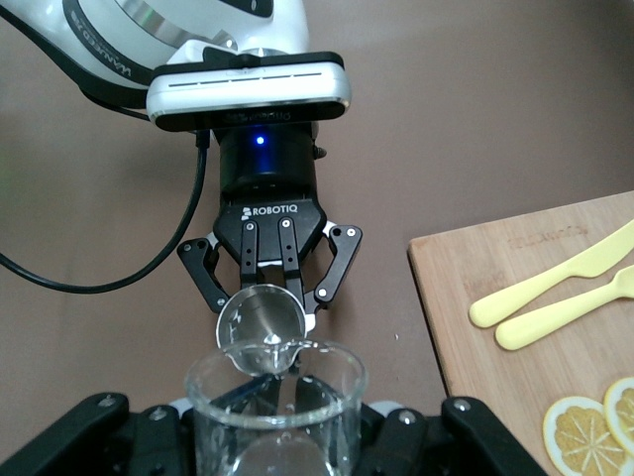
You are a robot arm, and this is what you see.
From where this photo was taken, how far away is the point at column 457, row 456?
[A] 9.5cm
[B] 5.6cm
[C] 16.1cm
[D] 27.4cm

A

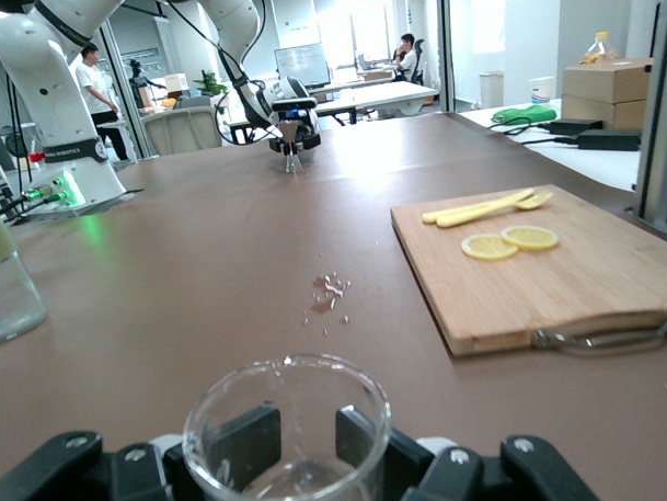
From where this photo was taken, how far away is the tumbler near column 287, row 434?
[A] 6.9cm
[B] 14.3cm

B

